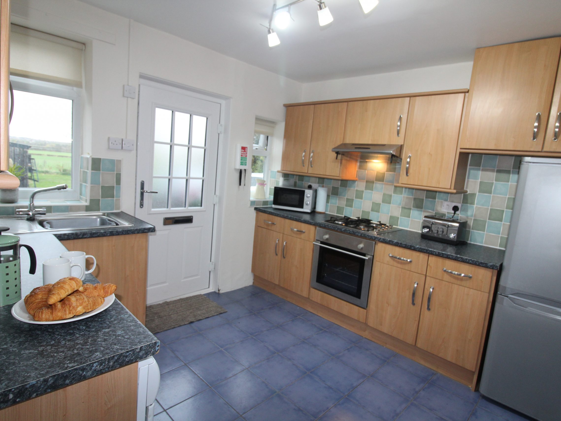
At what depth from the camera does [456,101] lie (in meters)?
2.52

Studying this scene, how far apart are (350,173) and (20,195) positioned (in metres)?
2.88

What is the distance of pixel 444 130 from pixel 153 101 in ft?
8.06

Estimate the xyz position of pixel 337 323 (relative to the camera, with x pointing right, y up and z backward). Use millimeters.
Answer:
(533, -1071, -3036)

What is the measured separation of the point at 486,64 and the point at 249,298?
2.91 meters

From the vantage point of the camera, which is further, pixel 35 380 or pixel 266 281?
pixel 266 281

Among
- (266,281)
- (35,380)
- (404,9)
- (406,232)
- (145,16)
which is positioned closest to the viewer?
(35,380)

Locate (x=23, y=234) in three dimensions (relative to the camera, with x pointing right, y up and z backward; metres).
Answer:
(-1.39, -0.13, -1.71)

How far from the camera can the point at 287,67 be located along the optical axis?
3.34m

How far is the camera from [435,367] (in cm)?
245

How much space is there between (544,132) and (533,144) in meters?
0.09

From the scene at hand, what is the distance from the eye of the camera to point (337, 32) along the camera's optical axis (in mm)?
2362

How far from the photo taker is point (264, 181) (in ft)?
12.7

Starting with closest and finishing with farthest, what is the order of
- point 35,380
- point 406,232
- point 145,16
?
point 35,380 < point 145,16 < point 406,232

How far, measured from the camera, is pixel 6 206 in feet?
7.02

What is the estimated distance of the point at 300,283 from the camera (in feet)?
10.7

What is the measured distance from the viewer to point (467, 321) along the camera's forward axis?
2223 millimetres

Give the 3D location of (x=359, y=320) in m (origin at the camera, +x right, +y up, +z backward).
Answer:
(0.70, -0.98, -2.84)

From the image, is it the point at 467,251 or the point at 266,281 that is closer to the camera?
the point at 467,251

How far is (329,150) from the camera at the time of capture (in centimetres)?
336

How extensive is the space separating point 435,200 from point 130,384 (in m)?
2.81

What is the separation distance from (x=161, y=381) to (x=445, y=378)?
2000 mm

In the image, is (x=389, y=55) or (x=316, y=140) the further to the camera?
(x=316, y=140)
